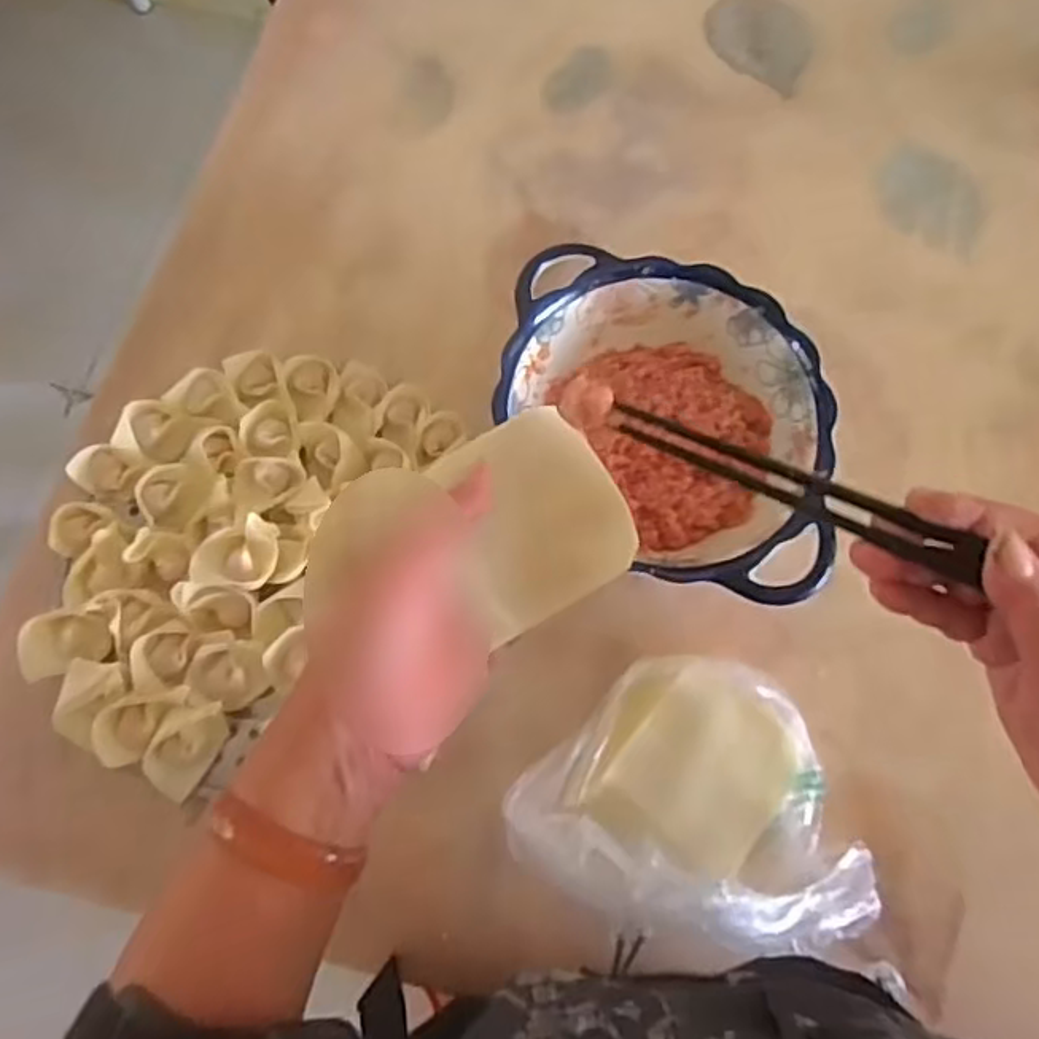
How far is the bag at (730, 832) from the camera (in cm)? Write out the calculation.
Edges: (512, 850), (871, 853)
Actual span ≈ 19.0 cm
Span in the image = √((871 - 512)² + (853 - 850)²) = 359 px
Focal length ≈ 920 px
Depth = focal length × actual span / span in the image = 920 × 19.0 / 359 = 48.7 cm
